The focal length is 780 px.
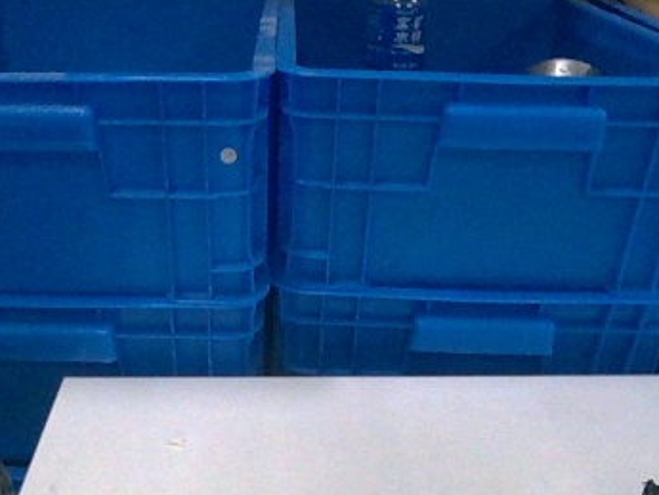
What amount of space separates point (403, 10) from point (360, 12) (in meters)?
0.081

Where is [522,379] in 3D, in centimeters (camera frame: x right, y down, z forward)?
(13.7, 9.6, 56.2)

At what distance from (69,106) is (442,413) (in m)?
0.307

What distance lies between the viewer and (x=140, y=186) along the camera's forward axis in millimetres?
490

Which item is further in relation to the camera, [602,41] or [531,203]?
[602,41]

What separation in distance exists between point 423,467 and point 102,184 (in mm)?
267

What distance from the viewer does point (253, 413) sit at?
0.505 meters

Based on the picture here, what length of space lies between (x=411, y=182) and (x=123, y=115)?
19.3 centimetres

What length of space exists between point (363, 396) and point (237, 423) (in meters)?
0.091

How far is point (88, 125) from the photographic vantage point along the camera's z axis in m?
0.456

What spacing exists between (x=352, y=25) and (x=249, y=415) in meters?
0.509

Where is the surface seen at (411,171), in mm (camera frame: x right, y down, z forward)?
(53, -50, 529)

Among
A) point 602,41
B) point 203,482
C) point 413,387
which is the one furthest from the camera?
point 602,41

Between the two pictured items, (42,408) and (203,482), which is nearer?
(203,482)

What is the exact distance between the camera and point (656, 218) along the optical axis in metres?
0.557

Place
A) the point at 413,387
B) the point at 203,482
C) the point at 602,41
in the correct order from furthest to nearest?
the point at 602,41 > the point at 413,387 > the point at 203,482

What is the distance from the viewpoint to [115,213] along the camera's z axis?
49.7cm

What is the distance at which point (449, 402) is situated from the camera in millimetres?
529

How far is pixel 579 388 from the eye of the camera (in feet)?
1.816

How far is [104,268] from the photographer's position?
20.21 inches

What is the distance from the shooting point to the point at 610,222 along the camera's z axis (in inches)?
21.86

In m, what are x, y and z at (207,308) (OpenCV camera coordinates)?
(-0.085, 0.042, 0.525)
